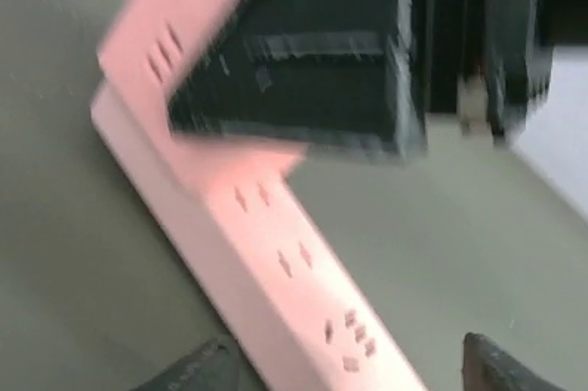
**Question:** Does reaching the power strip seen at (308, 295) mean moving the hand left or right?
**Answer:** left

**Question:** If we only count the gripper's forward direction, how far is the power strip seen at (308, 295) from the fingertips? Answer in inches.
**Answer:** 1.5

